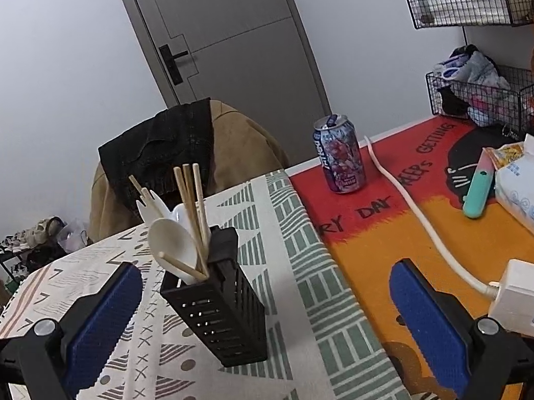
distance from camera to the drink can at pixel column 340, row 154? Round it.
45 cm.
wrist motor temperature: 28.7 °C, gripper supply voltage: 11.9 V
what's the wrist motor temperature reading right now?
28.7 °c
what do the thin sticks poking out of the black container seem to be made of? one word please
wood
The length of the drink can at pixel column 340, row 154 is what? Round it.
12 cm.
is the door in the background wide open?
no, the door looks shut.
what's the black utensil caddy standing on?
it's on a table covered with a patterned cloth.
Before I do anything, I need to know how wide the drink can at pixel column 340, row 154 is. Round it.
6 cm.
